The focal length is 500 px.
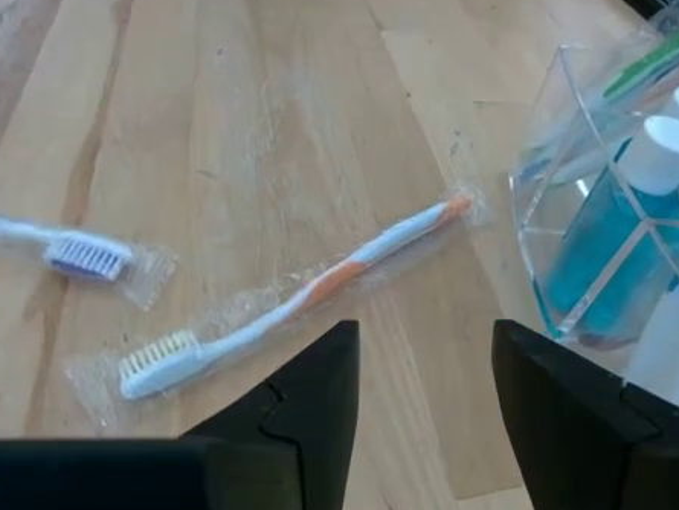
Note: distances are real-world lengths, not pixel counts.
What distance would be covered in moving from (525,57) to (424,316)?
0.945ft

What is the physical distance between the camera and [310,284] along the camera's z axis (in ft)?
0.69

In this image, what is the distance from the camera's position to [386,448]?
18.0 cm

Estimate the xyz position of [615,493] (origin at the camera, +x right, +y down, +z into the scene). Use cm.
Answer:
(3.4, 3.0, 5.9)

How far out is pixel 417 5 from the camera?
1.443ft

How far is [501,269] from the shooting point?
243 millimetres

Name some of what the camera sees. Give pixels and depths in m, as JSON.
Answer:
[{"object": "wrapped white-and-orange toothbrush", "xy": [293, 307], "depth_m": 0.205}]

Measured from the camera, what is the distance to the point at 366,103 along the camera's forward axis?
327mm

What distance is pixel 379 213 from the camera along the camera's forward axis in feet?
0.85

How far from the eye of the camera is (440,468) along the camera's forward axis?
177 mm

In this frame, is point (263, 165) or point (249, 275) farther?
point (263, 165)

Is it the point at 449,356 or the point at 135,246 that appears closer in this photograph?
the point at 449,356

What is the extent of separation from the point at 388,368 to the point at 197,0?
0.34 m

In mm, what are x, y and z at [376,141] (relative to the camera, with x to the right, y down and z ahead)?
(23, -69, 301)

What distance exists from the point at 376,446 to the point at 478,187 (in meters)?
0.16

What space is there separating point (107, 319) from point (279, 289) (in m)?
0.07

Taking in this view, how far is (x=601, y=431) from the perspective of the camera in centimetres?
6.1

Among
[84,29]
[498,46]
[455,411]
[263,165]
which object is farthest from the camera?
[498,46]
